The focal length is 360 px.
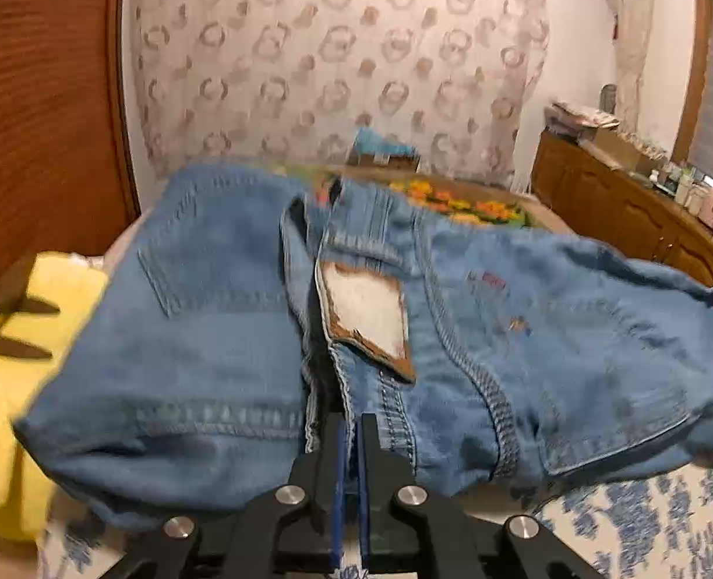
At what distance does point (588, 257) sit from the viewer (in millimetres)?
295

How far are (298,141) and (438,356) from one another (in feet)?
6.221

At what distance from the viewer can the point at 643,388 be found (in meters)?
0.172

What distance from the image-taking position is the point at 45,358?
0.296m

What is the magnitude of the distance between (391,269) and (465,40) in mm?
1978

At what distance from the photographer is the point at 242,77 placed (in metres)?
1.571

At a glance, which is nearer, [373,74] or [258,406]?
[258,406]

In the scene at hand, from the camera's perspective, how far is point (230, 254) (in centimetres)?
22.1

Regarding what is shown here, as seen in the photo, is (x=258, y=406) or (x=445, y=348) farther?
(x=445, y=348)

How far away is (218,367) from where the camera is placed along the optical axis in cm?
14.4

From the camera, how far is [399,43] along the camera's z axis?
1.566 meters

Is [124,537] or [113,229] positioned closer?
[124,537]

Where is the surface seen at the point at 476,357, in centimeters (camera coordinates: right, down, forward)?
(6.5, 3.5, 18.3)

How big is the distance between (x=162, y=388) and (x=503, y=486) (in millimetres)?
166

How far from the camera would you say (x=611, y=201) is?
4.558 feet

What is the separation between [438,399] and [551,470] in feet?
0.222

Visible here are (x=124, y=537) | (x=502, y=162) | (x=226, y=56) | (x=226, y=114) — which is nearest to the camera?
(x=124, y=537)

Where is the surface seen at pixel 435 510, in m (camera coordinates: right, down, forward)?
(0.018, 0.049, 0.068)

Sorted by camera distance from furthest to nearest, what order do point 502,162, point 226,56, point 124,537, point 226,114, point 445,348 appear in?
point 502,162, point 226,114, point 226,56, point 445,348, point 124,537

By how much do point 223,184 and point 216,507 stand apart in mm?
238

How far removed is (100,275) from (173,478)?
0.419m

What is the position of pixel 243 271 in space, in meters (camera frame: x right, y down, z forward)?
(-0.069, -0.012, 0.211)

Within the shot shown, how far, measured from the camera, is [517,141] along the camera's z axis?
1.927 m
